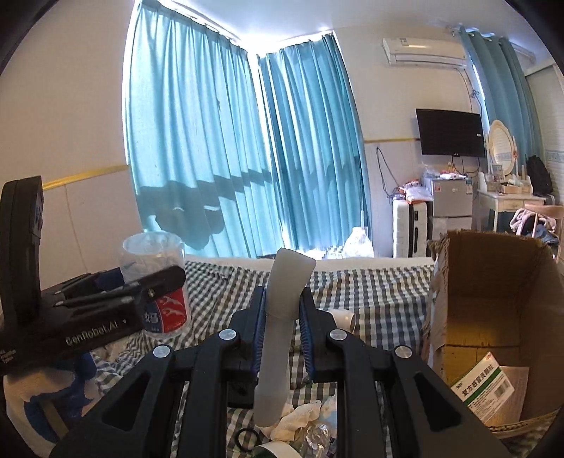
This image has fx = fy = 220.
Q: How far away does the cloth at (370, 289) sit from the point where this was shot (m)?
A: The camera sees the cloth at (370, 289) at a depth of 0.405 m.
Q: Judging from the image, how far is the cloth at (370, 289) from pixel (165, 270) (m)?
A: The vector from the cloth at (370, 289) to pixel (165, 270) has a length of 0.381 m.
Q: Tell me the distance from the viewpoint to the white tube at (344, 319). Report lengths in m.
A: In this image, the depth of the white tube at (344, 319) is roughly 0.309 m.
Q: If I'm looking through this camera, how far away is pixel (266, 179) (m)?
A: Along the camera's viewing axis, pixel (266, 179) is 2.082 m out.
Q: please estimate depth for the grey tube at (282, 310)
Report lengths in m.
A: In this image, the depth of the grey tube at (282, 310) is roughly 0.111 m.
Q: I want to know how far pixel (337, 86) is from the camera. Report lengths in m.
A: From where the picture was taken, pixel (337, 86) is about 1.712 m away.
Q: Give the depth of pixel (165, 270) relative to the camera. Report lengths in m.
A: Looking through the camera, pixel (165, 270) is about 0.146 m away.
Q: Pixel (266, 179) and the grey tube at (282, 310): distance (m)?
A: Between pixel (266, 179) and the grey tube at (282, 310), the distance is 2.065 m.
